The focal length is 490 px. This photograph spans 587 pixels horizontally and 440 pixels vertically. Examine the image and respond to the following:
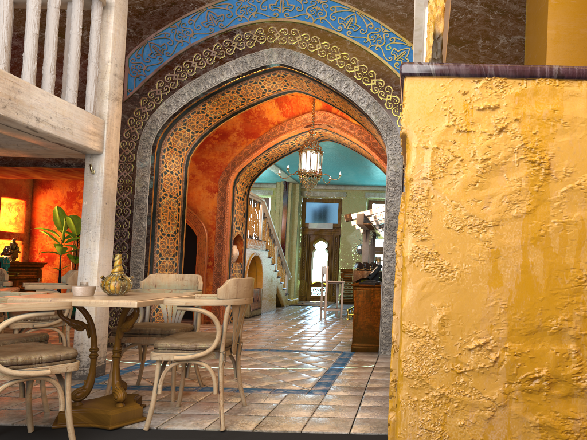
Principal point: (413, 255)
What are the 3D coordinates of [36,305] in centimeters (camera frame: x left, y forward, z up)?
(236, 308, -32)

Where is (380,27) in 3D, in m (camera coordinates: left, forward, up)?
(0.53, 7.56, 3.52)

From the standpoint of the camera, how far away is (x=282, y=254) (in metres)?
15.2

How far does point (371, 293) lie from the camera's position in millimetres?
7519

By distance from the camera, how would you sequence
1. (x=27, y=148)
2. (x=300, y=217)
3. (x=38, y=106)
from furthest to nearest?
(x=300, y=217)
(x=27, y=148)
(x=38, y=106)

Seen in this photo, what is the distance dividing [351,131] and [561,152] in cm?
952

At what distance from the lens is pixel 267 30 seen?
298 inches

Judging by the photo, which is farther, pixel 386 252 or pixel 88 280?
pixel 386 252

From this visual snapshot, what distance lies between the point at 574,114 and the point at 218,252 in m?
10.2

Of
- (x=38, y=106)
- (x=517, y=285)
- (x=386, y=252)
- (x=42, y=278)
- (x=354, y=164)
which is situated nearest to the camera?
(x=517, y=285)

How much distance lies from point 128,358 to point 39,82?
4.65m

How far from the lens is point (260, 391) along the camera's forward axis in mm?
4964

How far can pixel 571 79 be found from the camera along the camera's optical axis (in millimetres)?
1663

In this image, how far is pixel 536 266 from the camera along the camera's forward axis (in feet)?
5.41

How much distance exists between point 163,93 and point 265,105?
317 centimetres

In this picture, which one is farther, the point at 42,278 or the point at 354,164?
the point at 354,164

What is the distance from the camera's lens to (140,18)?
24.9 feet

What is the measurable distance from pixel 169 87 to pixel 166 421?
18.5 feet

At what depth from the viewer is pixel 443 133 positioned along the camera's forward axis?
1.66 m

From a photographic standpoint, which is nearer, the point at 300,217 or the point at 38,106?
the point at 38,106

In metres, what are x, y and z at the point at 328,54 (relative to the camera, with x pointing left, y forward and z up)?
(1.34, 7.55, 3.11)

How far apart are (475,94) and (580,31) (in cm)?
545

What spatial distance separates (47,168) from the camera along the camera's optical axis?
7.62 metres
